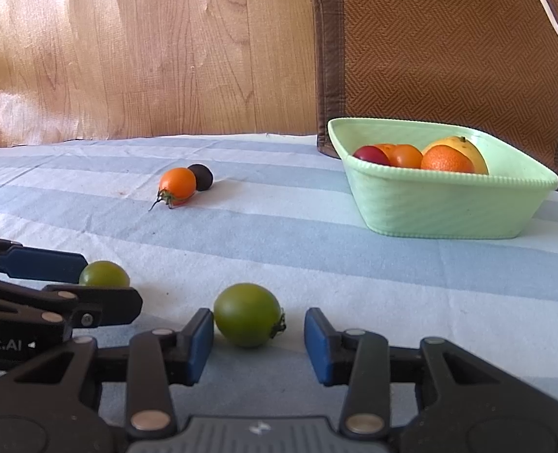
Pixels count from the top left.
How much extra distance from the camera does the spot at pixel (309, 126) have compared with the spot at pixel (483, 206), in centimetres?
29 centimeters
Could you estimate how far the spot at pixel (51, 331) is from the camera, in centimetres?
9 centimeters
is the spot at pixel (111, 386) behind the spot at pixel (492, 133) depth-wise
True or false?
False
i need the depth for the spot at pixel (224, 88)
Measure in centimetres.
50 centimeters
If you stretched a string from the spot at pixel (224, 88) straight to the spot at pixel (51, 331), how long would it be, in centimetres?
48 centimeters
